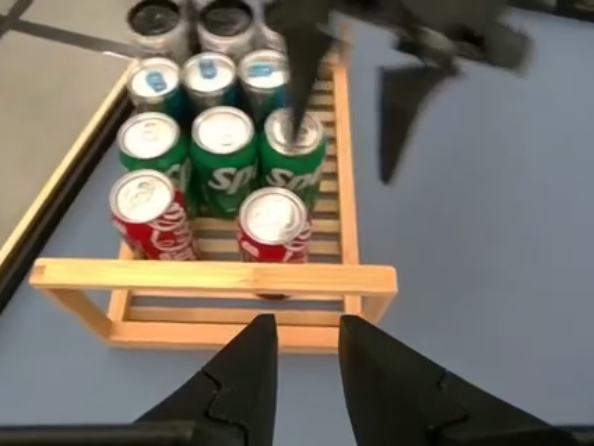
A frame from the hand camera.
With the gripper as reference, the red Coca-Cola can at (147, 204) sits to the left.
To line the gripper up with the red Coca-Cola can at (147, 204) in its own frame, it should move 11.2 cm left and 3.7 cm down.
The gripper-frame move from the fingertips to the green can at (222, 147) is 5.0 cm left, 0.7 cm up and 32.3 cm forward.
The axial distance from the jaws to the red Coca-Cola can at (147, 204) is 28.3 cm.
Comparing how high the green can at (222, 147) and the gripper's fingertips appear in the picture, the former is higher.
